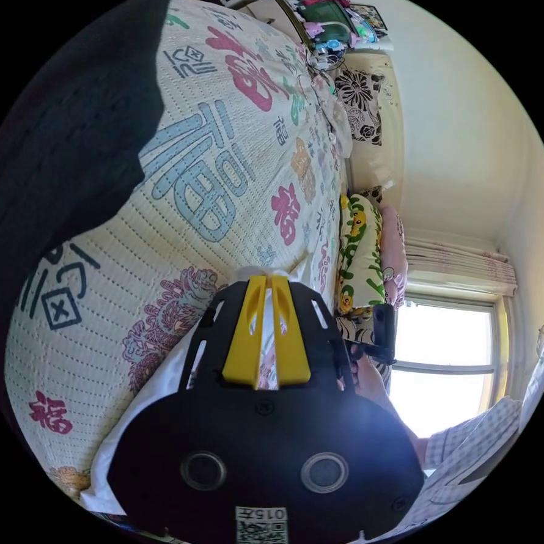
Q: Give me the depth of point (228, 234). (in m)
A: 0.201 m.
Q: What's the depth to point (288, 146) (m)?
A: 0.326 m.
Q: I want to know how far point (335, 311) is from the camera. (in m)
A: 1.206 m.
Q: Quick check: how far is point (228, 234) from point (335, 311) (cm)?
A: 118.2 cm.
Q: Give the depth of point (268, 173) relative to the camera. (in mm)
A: 263 mm.
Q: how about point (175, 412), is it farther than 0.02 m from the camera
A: Yes.
